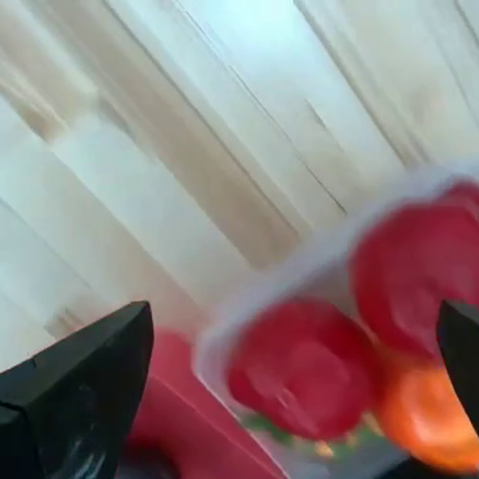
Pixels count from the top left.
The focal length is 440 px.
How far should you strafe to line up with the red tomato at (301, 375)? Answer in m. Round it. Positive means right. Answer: 0.01
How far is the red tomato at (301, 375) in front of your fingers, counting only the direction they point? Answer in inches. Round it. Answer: 3
